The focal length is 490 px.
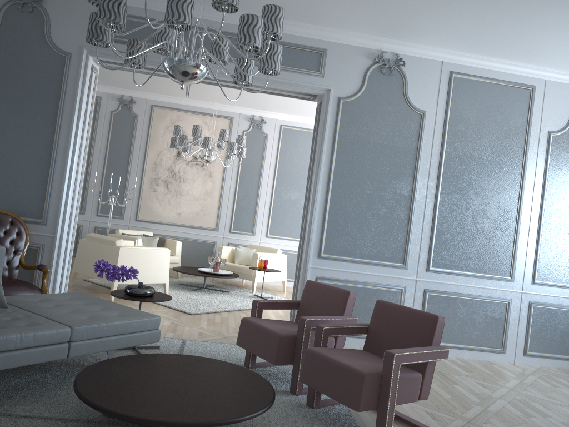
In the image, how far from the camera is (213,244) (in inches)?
308

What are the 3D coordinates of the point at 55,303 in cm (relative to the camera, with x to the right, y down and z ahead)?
(-135, 58, 292)

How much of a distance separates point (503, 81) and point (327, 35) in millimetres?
1699

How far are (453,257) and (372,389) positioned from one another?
8.02ft

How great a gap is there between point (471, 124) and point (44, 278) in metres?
3.83

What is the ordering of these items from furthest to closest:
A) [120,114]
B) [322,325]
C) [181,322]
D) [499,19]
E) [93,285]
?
[120,114] → [93,285] → [181,322] → [499,19] → [322,325]

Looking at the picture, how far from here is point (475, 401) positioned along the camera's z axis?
3265 mm

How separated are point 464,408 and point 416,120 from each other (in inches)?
96.8

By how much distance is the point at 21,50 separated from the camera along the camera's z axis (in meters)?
4.05

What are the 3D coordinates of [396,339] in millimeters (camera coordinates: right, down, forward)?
(630, 759, 2771)

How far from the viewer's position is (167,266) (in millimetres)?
5576

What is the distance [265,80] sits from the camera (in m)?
4.31

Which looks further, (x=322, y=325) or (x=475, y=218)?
(x=475, y=218)

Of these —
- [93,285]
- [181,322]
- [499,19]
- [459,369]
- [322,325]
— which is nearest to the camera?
[322,325]

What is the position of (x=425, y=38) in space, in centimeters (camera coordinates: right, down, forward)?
(122, -143, 425)

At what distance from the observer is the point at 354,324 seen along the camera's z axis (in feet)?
9.63

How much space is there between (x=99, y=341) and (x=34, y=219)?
1917 mm

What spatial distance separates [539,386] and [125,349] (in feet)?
10.3

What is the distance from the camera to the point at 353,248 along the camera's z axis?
437 cm

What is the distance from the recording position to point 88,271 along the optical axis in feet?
17.6

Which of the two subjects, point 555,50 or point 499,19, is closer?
point 499,19

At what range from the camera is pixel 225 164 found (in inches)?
309
